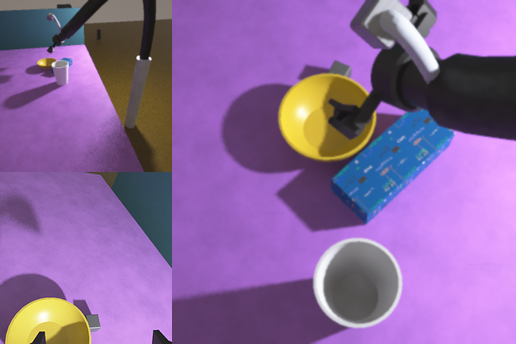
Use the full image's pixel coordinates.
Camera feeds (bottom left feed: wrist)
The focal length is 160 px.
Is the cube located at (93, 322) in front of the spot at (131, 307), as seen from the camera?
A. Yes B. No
A. Yes
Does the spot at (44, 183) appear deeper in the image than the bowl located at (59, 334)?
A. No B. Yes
B. Yes
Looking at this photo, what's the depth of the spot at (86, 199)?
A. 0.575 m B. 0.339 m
A. 0.575 m
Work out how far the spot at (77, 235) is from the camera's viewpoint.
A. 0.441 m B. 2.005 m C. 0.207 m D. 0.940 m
A. 0.441 m
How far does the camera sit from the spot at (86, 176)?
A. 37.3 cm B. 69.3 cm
B. 69.3 cm
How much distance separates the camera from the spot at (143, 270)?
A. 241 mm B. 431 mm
B. 431 mm
